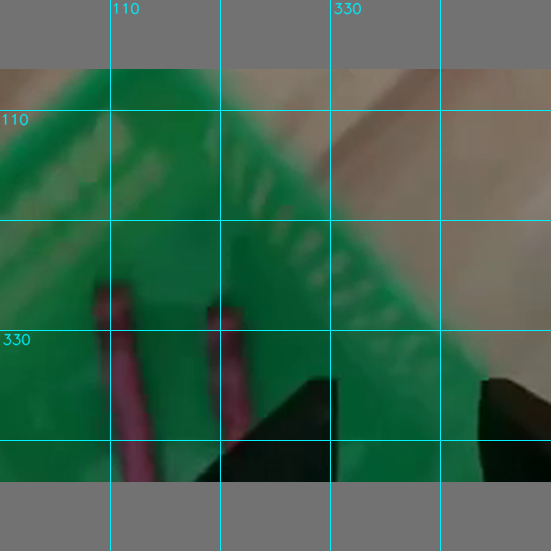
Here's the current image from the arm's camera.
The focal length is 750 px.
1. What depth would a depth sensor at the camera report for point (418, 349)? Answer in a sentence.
By my estimate, point (418, 349) is 18.8 cm from the camera.
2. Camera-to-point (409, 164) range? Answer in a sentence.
In camera coordinates, point (409, 164) has a depth of 18.9 cm.
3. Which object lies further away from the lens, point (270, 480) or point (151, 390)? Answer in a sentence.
As for point (270, 480) and point (151, 390), the farther away is point (151, 390).
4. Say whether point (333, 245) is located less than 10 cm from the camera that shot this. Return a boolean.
false
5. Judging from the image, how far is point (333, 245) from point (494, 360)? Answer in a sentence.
The distance from point (333, 245) to point (494, 360) is 5.1 cm.
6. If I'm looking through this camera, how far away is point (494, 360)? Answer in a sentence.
By my estimate, point (494, 360) is 18.9 cm from the camera.
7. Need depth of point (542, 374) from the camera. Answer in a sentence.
From where the picture was taken, point (542, 374) is about 18.9 cm away.
